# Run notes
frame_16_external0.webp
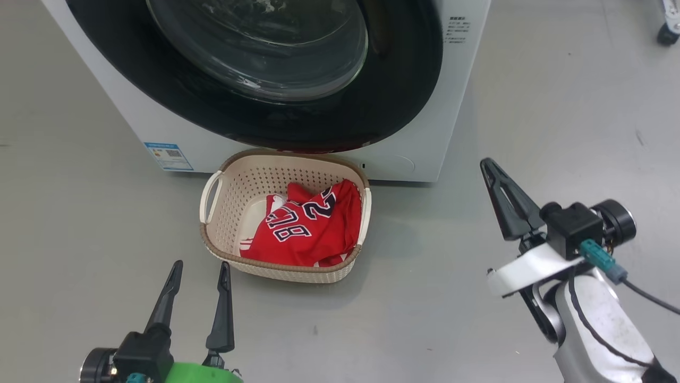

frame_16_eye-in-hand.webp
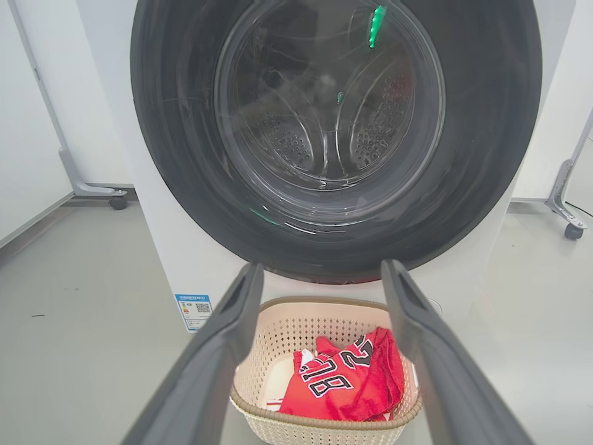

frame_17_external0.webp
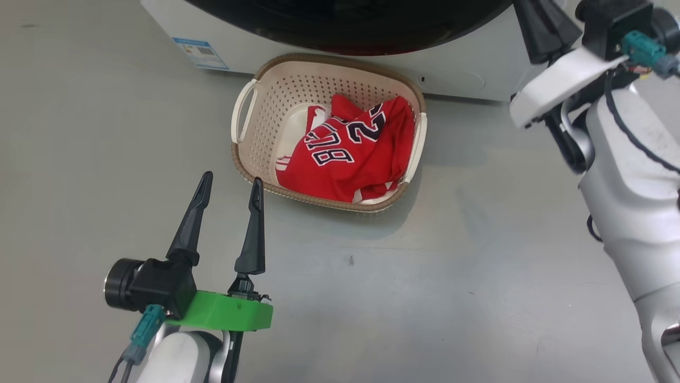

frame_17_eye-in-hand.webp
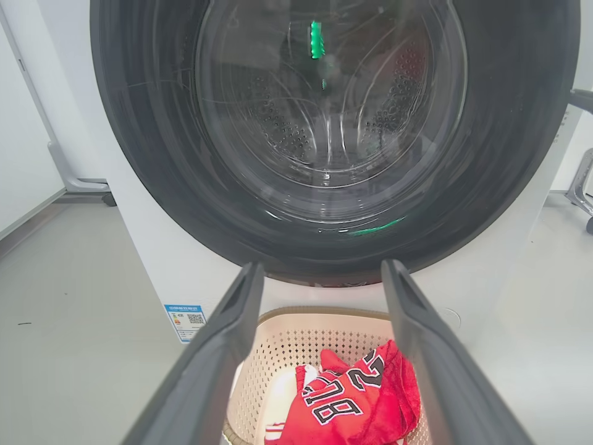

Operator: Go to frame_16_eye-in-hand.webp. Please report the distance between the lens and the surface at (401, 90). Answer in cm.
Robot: approximately 40.9 cm
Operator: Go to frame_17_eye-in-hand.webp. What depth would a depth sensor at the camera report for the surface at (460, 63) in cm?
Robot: approximately 30.5 cm
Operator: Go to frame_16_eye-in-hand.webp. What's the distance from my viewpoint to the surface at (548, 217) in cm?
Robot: approximately 109.7 cm
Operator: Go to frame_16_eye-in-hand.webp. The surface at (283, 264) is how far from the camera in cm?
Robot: approximately 51.3 cm
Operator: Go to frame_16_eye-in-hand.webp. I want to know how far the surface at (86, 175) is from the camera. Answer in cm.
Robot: approximately 116.2 cm
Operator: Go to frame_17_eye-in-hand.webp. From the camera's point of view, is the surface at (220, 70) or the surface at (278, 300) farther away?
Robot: the surface at (278, 300)
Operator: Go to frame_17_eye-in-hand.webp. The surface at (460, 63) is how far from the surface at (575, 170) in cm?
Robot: approximately 103.6 cm
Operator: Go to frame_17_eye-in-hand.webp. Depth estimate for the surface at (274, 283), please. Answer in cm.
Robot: approximately 49.2 cm
